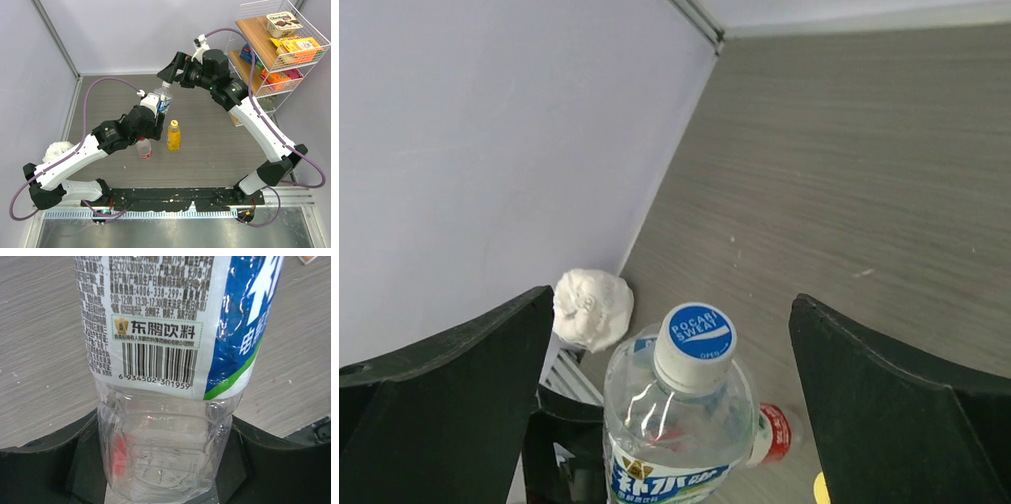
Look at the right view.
How far away does the round white-blue plastic cap near (696, 338) sit from the point where this was shot?
(A) 0.642 metres
(B) 1.316 metres
(C) 0.313 metres
(D) 0.152 metres
(D)
please estimate depth for point (772, 273)
(A) 0.349 metres
(B) 1.605 metres
(C) 0.965 metres
(D) 0.580 metres
(D)
How far does point (743, 164) sit from the round white-blue plastic cap near (696, 338)?
(A) 0.555 metres
(B) 1.029 metres
(A)
How far from the camera would you say point (500, 437) is?
(A) 0.506 metres
(B) 0.049 metres
(C) 0.107 metres
(D) 0.233 metres
(C)
